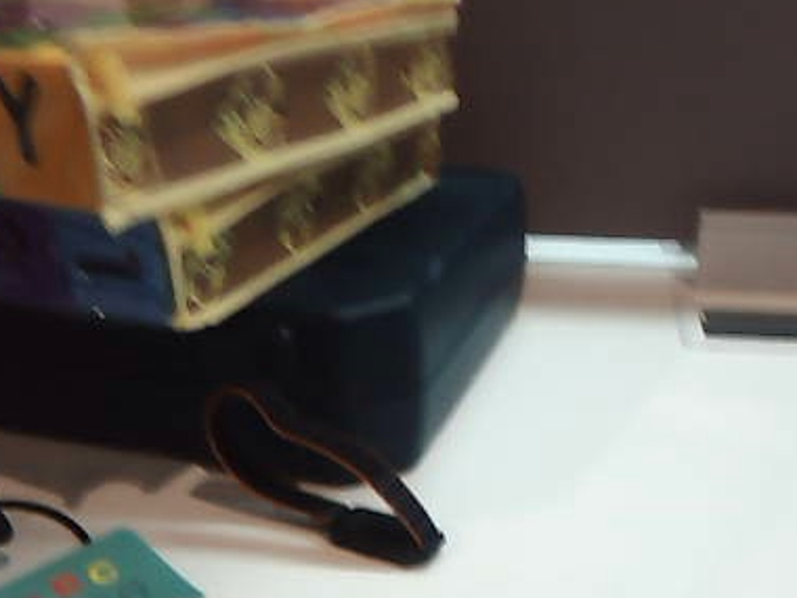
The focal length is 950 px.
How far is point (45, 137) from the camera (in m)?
0.33
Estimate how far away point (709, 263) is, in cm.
67.8
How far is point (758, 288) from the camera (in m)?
0.68
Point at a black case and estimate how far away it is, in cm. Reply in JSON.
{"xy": [378, 336], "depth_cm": 41.9}
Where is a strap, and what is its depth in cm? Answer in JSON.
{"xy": [405, 536], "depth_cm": 40.0}
